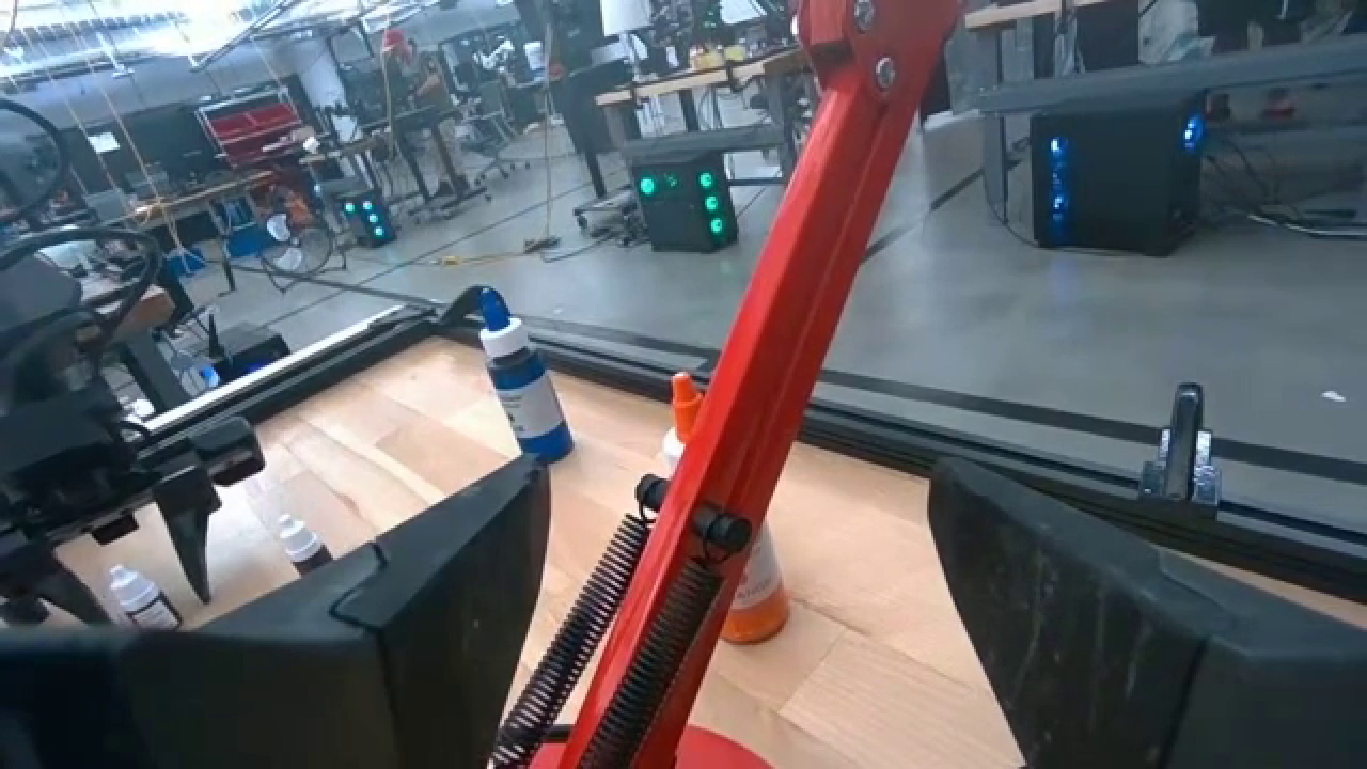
In real life, the blue bottle is about 118 mm long.
The true width of the blue bottle is 33 mm.
Along the camera's viewing axis, the blue bottle is 429 mm out.
